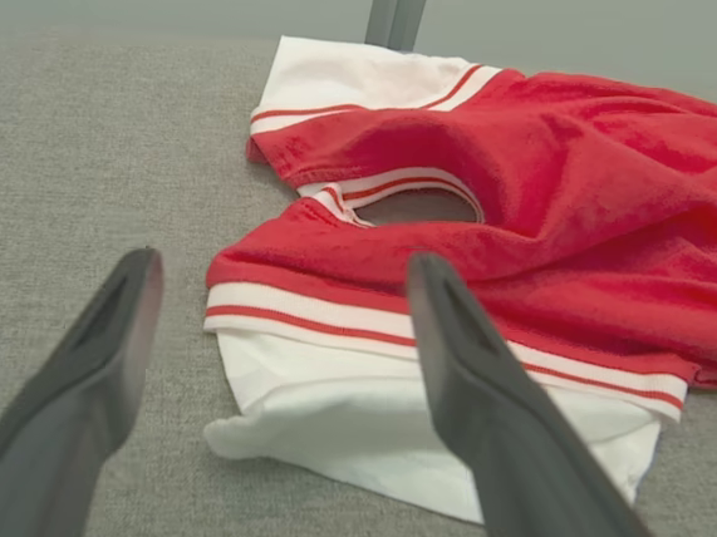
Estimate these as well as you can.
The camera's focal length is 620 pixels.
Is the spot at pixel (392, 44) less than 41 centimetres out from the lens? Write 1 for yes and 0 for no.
0
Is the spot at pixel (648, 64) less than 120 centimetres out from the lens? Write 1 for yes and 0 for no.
1
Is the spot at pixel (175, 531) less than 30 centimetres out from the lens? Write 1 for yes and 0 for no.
1
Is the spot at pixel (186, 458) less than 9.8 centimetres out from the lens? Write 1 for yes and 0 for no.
0
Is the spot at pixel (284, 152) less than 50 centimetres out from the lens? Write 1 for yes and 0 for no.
1
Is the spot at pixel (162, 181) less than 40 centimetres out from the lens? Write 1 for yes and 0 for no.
1
